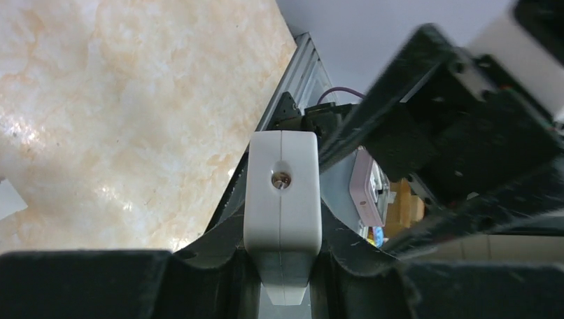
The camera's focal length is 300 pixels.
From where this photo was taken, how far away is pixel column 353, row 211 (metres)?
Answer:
~0.887 m
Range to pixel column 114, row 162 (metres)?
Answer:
~0.307 m
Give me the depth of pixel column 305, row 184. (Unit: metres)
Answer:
~0.084 m
